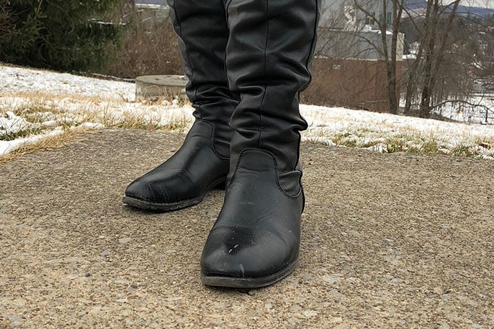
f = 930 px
So how far away from us is the boot toe @ [246, 257] in this picture? -> 934 millimeters.
Distance of the boot sole @ [173, 204] from the lens? -> 1160 millimeters.
Is the knee-high boot @ [267, 32] in front of the spot at [182, 0], as seen from the camera? -> Yes.
How far back from the lens is the spot at [251, 236]? -> 970 millimeters.
